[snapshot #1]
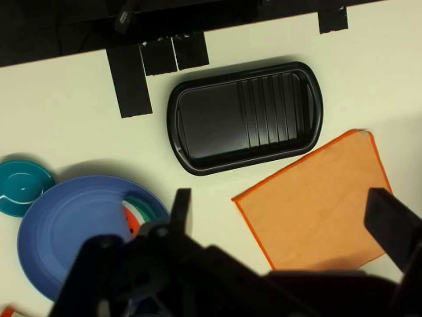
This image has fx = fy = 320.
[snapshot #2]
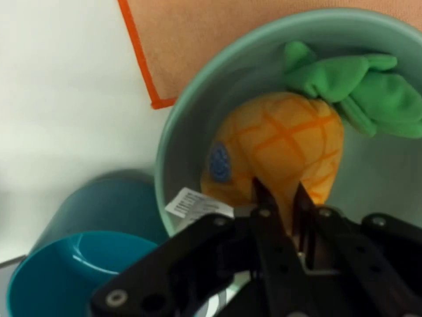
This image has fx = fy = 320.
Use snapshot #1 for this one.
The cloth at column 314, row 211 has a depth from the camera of 61 cm.
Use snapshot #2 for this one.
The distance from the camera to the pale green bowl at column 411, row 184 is 21 cm.
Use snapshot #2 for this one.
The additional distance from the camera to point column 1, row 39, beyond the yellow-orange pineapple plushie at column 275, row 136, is 5 cm.
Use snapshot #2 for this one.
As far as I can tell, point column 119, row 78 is 22 cm from the camera.
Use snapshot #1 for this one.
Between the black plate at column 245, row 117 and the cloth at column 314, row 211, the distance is 23 cm.
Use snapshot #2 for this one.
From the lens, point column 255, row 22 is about 22 cm away.
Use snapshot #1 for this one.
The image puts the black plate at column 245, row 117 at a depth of 54 cm.
